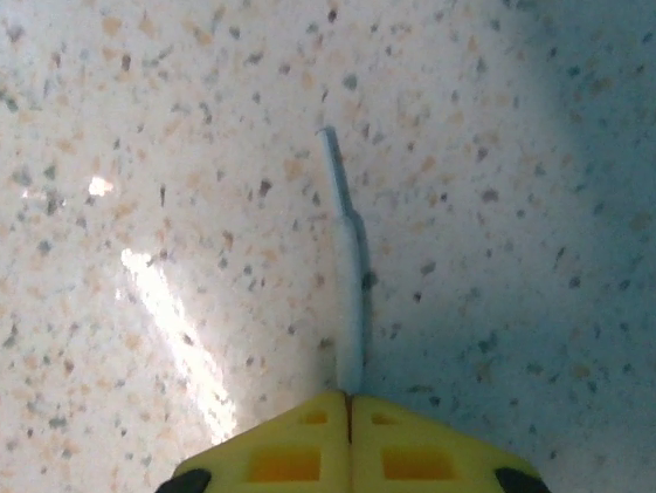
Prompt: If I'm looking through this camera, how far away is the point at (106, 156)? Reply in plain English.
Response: Approximately 9 cm.

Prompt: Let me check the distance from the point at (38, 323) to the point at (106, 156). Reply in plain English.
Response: Close to 4 cm.

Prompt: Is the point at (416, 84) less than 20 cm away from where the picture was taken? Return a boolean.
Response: true

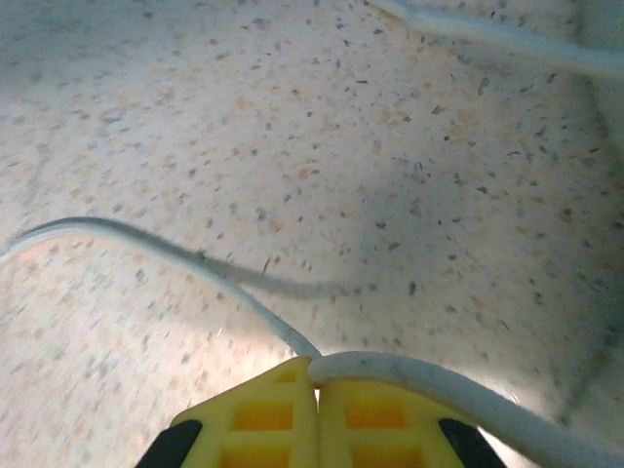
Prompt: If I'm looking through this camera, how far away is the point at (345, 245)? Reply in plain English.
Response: Approximately 12 cm.

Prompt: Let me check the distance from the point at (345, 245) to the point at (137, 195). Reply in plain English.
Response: Close to 8 cm.

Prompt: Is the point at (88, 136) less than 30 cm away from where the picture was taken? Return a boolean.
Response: true

